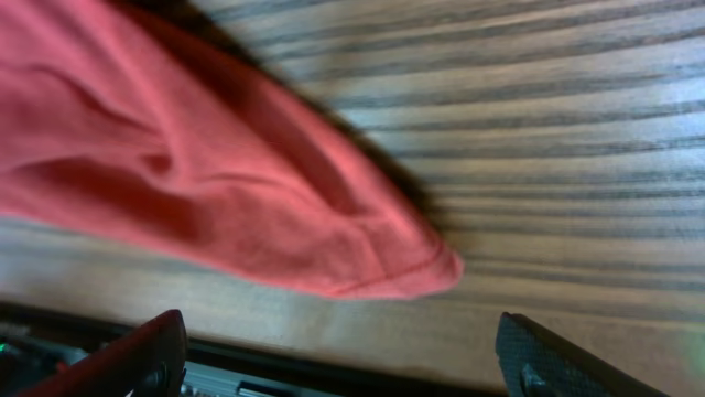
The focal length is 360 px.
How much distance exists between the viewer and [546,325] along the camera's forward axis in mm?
141

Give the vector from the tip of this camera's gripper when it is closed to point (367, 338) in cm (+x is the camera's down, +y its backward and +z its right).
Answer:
(3.9, -9.4, 1.0)

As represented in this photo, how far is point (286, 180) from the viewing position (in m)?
0.115

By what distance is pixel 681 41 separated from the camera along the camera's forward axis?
6.9 cm

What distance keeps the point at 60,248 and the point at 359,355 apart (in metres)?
0.198

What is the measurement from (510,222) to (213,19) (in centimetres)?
10.3

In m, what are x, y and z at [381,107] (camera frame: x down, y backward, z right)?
(-0.024, -0.096, 0.009)

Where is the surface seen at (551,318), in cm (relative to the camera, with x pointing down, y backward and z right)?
(4.6, -13.6, 7.8)

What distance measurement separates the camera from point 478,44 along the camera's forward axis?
79 millimetres

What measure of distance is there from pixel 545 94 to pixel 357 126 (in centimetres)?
4.8

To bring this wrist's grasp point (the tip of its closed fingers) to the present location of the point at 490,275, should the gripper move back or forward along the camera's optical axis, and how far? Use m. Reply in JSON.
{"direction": "forward", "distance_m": 0.034}

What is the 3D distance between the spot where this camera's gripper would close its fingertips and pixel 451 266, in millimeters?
50

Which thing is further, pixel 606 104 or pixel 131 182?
pixel 131 182

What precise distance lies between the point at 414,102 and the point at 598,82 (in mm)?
41

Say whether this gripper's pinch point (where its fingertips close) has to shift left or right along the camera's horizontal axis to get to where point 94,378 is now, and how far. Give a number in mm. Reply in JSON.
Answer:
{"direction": "left", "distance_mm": 43}

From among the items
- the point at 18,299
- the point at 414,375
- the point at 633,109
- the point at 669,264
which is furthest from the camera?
the point at 18,299

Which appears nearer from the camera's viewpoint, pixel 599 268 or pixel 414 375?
pixel 599 268

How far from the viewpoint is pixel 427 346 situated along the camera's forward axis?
0.178 m

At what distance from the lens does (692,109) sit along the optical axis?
0.250 ft

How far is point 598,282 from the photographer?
0.118 m

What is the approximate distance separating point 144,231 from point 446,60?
0.127 m

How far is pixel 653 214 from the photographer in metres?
0.095

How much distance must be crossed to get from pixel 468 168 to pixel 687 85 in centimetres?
4.8

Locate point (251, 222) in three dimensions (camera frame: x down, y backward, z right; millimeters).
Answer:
(9, -138, -38)

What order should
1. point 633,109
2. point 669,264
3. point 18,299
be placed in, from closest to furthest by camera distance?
point 633,109 < point 669,264 < point 18,299

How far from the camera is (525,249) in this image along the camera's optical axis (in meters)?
0.116

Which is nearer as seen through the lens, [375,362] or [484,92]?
[484,92]
